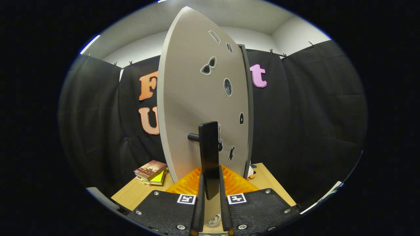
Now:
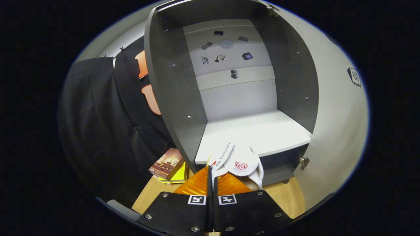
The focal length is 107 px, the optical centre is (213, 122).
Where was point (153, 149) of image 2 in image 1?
[136, 159]
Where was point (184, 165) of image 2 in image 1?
[162, 172]
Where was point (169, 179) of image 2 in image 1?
[149, 180]
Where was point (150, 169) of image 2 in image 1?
[135, 171]
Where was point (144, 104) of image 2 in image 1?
[138, 122]
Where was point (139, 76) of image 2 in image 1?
[140, 98]
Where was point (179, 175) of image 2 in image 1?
[157, 179]
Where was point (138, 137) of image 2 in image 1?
[126, 146]
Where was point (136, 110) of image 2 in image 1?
[130, 124]
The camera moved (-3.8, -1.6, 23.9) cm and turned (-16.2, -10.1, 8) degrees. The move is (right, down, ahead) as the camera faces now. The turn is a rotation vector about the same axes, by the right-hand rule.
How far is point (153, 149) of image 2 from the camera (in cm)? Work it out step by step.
Same point in image 1: (136, 159)
Lens distortion: too large to triangulate
Estimated depth: about 83.1 cm
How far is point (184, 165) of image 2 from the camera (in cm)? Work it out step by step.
Same point in image 1: (162, 172)
Lens distortion: too large to triangulate
Estimated depth: about 54.4 cm
